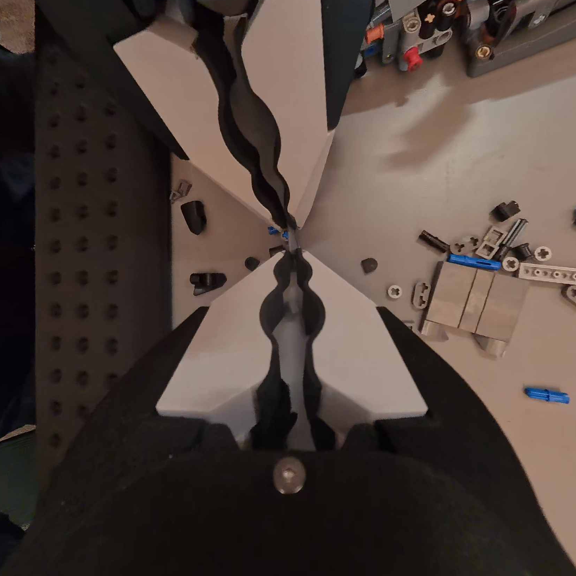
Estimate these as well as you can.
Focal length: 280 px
Q1. Find the distance between pixel [196, 289] and the camera. Report lengths in cm.
A1. ~18.5 centimeters

Q2. Please tell me whether pixel [151, 209] or pixel [396, 419] is farther from the camera.
A2. Pixel [151, 209]

Q3. What distance separates pixel [273, 427] from the camera (cm)?
A3. ~17.4 centimeters

Q4. i need the depth for pixel [452, 83]
Report lengths in cm.
A4. ~15.0 centimeters

Q5. Please report the distance between the lens and pixel [497, 146]. Report lengths in cm.
A5. ~14.5 centimeters

Q6. Let me check the distance from pixel [452, 83] to pixel [196, 289]. Report lengths in cm.
A6. ~19.2 centimeters

Q7. the depth at pixel [116, 65] (cm)?
A7. ~8.8 centimeters

